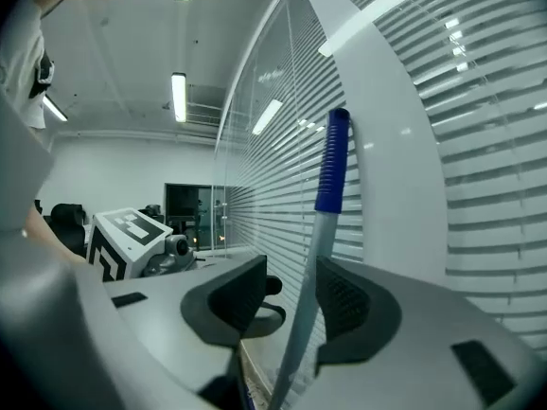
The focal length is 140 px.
Operator: Check whether the width of the ribbed blue grip is under 1 centimeter.
a: No
b: Yes
Robot: a
